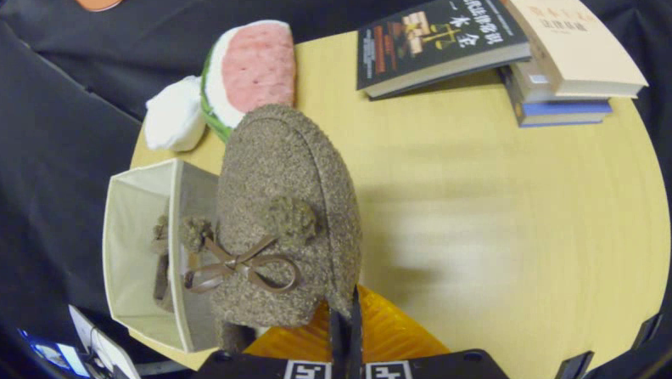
**How far is the point at (470,181) from me, looking through this camera?**
0.333 metres

**Which is closer to where the photo was taken from, the point at (497,93) or the point at (214,35)?**
the point at (497,93)

**I need to know which of the point at (411,127) and the point at (427,295) is farther from the camera.**
the point at (411,127)

**Where along the depth axis is the point at (381,220), counting from the camera?**
0.361 metres

**Find the distance between the point at (201,336) and the camera.**
0.243 metres

